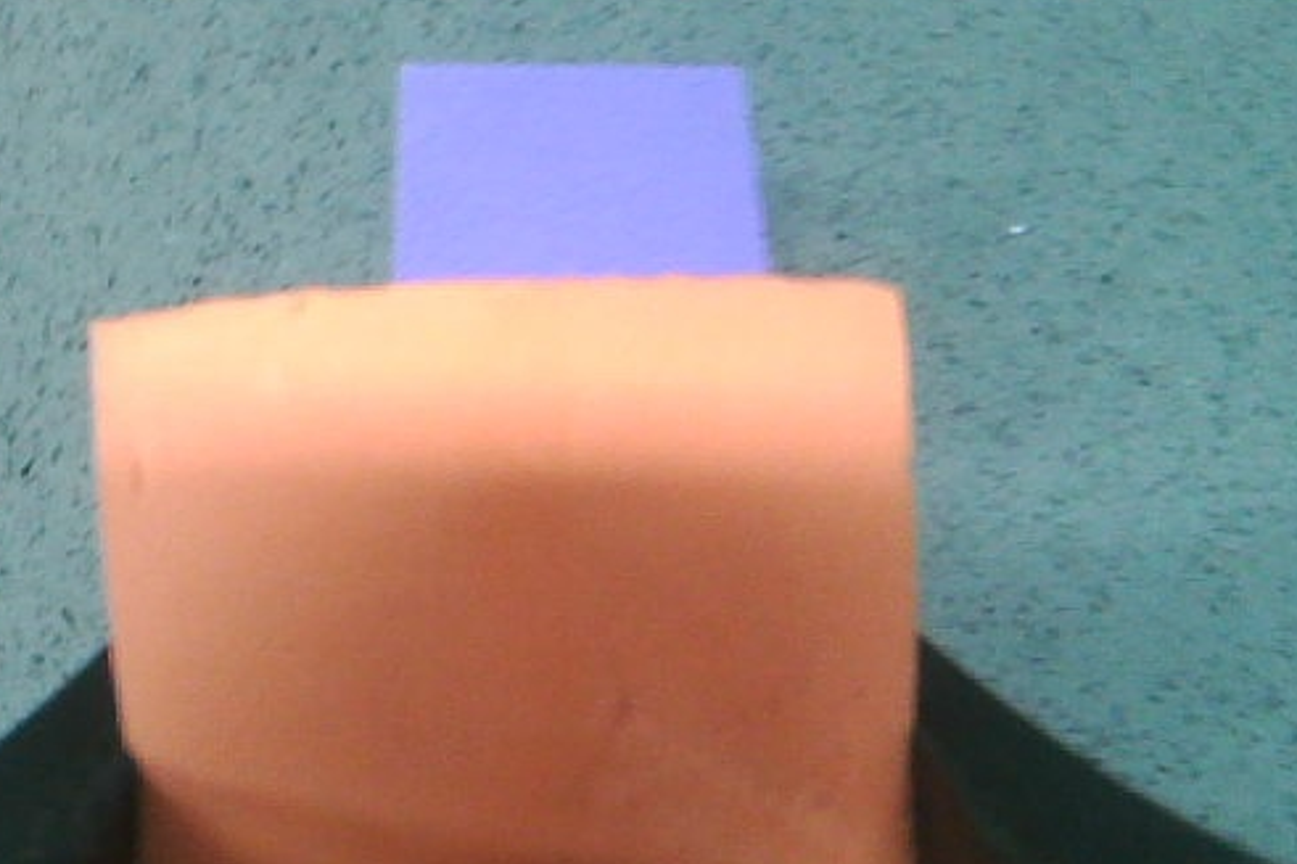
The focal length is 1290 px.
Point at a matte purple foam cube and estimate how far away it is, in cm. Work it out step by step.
Location: (537, 167)
Edge pixels: (397, 171), (756, 171)
Apparent size = 756 - 397 = 359 px
Actual size: about 5.9 cm
Distance = focal length * actual size / apparent size = 1290 * 5.9 / 359 = 21.2 cm
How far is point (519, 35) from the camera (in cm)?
30.8
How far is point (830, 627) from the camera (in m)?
0.087
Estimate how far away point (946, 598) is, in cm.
24.1
